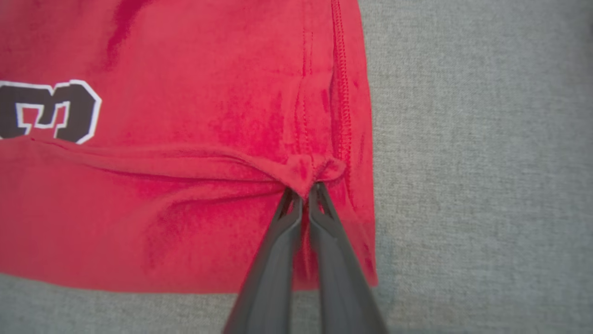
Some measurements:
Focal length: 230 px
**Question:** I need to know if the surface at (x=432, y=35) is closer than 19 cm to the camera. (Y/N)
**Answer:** Y.

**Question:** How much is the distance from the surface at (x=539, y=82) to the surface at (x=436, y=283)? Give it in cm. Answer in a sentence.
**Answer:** It's about 12.1 cm.

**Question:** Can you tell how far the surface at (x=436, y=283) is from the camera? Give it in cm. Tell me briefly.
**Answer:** 9.9 cm.

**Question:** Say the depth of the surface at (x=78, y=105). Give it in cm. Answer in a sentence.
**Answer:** It's about 13.1 cm away.

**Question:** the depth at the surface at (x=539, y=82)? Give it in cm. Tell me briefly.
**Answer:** Maybe 11.7 cm.

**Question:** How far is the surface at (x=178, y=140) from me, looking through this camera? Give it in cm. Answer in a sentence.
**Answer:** The surface at (x=178, y=140) sits about 11.9 cm away.

